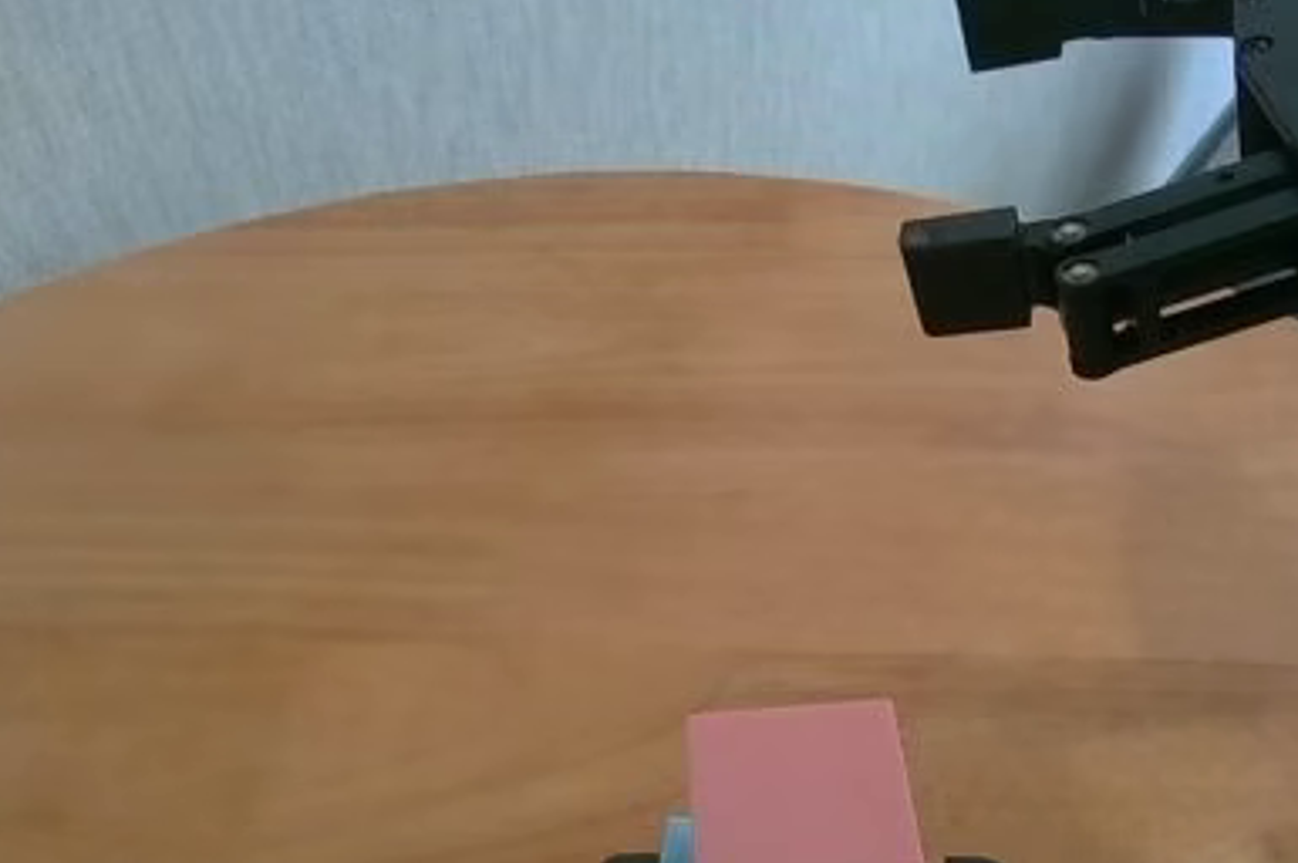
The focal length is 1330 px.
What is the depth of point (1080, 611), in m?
0.32
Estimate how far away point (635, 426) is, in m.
0.38
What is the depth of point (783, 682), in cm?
31.1
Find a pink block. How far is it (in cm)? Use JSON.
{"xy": [797, 790], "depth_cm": 18.2}
